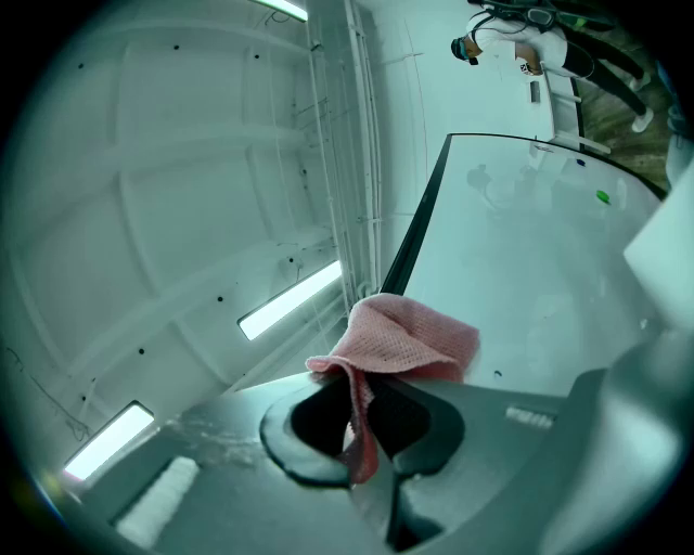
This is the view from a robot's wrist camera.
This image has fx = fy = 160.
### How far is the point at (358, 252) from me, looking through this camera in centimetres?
About 274cm

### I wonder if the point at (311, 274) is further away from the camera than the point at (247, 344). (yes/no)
No

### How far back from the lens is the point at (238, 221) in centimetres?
About 160cm

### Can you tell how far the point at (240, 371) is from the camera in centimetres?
About 177cm

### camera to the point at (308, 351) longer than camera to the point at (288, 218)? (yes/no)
Yes

